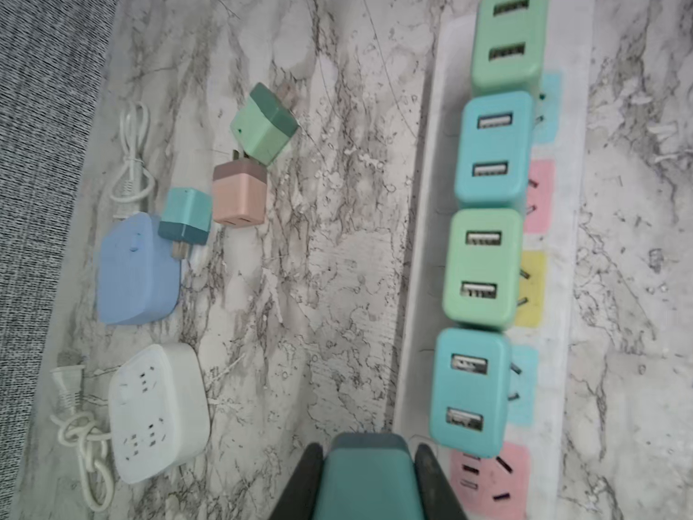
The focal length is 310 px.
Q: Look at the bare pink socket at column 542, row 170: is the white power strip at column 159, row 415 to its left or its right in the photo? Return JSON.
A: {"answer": "left"}
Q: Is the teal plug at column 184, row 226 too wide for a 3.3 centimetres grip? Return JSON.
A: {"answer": true}
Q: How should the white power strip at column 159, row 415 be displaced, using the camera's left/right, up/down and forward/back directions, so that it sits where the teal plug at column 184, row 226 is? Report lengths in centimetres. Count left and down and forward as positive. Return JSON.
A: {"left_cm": -0.7, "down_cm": -15.0, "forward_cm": 2.2}
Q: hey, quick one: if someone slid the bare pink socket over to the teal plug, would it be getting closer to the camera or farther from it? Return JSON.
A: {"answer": "farther"}
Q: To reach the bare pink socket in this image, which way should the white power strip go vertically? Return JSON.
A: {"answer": "up"}
